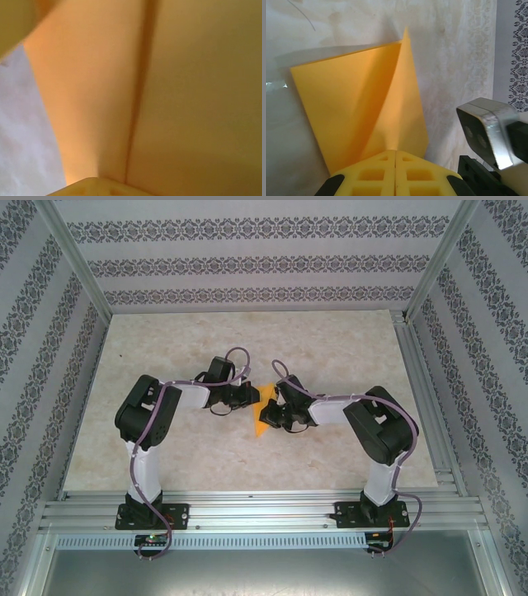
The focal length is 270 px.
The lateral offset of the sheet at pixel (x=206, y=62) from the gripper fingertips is 2.2 centimeters to the right.
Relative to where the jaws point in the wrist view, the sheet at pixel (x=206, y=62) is 5.4 centimeters up.
